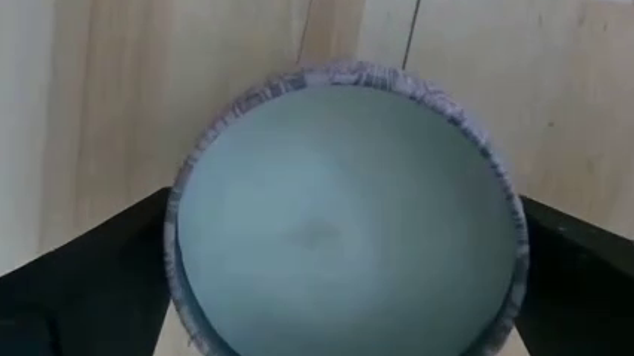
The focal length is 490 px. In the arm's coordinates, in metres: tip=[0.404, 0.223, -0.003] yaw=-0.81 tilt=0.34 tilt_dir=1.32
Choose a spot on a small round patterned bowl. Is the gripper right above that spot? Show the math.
Small round patterned bowl: at (344, 236)
Going straight down, the gripper lands at: (345, 215)
Gap right in the picture ≈ 0.001 m
Gap up in the picture ≈ 0.001 m
Picture right, in the arm's axes = (cos(yaw), sin(yaw)) = (cos(-0.81), sin(-0.81)) = (0.689, -0.724)
Picture up, in the arm's axes = (-sin(yaw), cos(yaw)) = (0.724, 0.689)
Move = gap right × picture right + gap up × picture up = 0.001 × (0.689, -0.724) + 0.001 × (0.724, 0.689) = (0.001, 0.000) m
Target = tip + move = (0.404, 0.223) + (0.001, 0.000) = (0.405, 0.223) m
Distance to move = √(0.001² + 0.000²) = 0.001 m
Lined up (within 0.02 m)? 0.001 < 0.02, so yes
